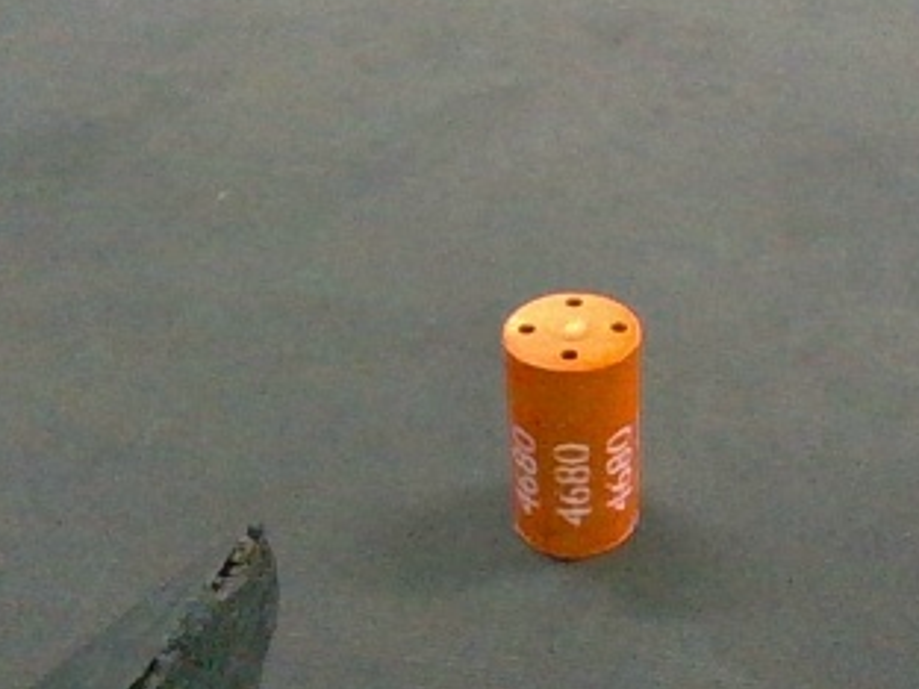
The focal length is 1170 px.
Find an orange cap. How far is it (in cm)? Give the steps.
Position in the image: (575, 425)
Endpoints: (572, 292), (572, 560)
Size in pixels = 560 - 292 = 268 px
True size ≈ 9.2 cm
Depth = focal length · true size / size in pixels = 1170 · 9.2 / 268 = 40.2 cm
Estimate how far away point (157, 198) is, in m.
0.65
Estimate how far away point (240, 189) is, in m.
0.66
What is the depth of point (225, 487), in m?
0.43
